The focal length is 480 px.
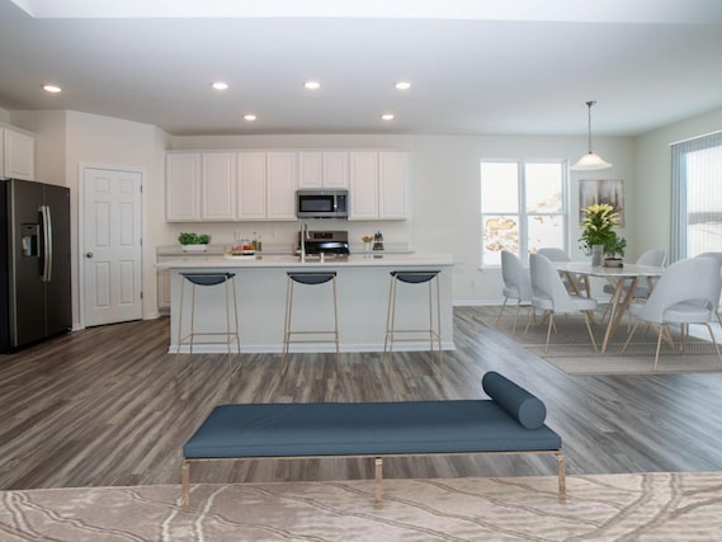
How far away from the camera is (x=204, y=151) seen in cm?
689

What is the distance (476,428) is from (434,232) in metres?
5.74

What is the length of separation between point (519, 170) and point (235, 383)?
19.4 feet

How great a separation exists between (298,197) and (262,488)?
16.9 ft

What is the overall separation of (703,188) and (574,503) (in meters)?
6.24

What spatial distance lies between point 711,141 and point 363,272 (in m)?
5.14

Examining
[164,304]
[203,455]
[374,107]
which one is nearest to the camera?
[203,455]

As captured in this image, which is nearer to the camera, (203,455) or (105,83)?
(203,455)

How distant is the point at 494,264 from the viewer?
7.75 metres

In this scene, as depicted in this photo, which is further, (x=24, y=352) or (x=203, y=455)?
(x=24, y=352)

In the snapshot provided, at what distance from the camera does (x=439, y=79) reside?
4.86 meters

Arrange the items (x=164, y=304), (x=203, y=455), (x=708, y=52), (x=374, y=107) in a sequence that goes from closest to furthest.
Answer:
(x=203, y=455) → (x=708, y=52) → (x=374, y=107) → (x=164, y=304)

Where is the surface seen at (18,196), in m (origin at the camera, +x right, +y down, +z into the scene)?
(-3.42, -0.75, 4.67)

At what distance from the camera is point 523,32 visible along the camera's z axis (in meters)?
3.77

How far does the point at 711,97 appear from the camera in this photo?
5689mm

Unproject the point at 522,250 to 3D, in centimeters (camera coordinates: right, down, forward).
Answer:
(258, -33, 780)

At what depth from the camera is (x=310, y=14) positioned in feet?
11.3

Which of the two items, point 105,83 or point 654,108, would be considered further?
point 654,108

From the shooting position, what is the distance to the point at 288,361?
4.33 metres

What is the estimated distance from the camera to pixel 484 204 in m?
7.72

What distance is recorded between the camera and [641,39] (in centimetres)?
396

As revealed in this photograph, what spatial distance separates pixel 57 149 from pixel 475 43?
16.3 ft

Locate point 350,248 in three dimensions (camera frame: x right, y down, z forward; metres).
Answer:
(-0.16, -0.35, 7.31)
